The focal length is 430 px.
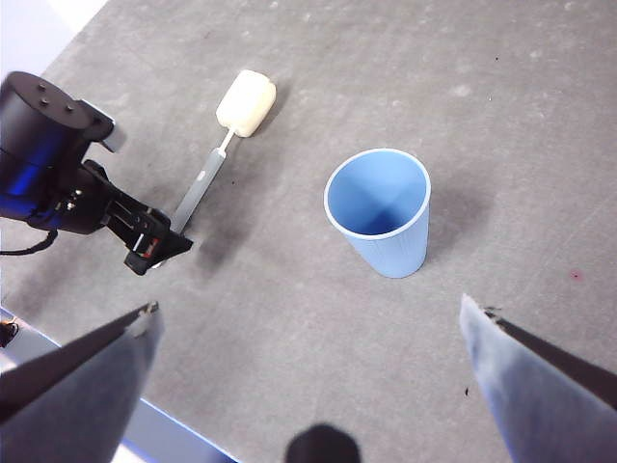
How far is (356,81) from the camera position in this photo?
54.5cm

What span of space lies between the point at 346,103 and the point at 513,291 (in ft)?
0.965

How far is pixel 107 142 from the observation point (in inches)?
15.29

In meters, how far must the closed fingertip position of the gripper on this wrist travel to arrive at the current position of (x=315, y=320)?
0.284

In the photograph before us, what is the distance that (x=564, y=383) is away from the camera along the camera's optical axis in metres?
0.090

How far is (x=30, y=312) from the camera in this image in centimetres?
52.6

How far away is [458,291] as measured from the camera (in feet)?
1.255

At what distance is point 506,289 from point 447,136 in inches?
7.01

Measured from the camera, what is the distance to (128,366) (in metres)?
0.108

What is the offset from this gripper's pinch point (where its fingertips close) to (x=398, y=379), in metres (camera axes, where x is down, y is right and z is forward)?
(0.099, 0.069, 0.230)

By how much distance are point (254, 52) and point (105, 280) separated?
37.6 cm

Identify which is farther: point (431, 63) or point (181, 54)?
point (181, 54)

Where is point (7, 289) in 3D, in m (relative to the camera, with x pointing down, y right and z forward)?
(0.076, -0.395, 0.557)

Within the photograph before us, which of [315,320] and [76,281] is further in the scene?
[76,281]

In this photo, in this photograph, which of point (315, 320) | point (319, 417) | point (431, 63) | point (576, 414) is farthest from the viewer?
point (431, 63)

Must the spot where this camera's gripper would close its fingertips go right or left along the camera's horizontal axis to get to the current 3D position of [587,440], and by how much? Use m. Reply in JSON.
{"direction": "right", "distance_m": 0.052}

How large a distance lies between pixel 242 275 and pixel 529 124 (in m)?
0.331

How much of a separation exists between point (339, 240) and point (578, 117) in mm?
261

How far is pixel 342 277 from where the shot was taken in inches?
16.69

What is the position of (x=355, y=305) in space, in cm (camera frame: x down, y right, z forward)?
(7.0, 3.7, 40.7)

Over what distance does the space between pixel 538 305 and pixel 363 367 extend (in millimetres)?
152

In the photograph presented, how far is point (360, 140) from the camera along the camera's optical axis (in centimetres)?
49.9

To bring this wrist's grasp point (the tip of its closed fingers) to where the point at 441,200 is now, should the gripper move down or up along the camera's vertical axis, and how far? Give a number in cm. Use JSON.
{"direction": "up", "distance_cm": 5.6}

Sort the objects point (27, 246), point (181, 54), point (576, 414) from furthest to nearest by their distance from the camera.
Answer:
point (181, 54) → point (27, 246) → point (576, 414)

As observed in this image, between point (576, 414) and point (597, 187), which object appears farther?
point (597, 187)

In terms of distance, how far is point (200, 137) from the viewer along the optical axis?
1.916ft

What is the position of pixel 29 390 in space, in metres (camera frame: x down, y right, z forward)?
(0.029, -0.052, 0.079)
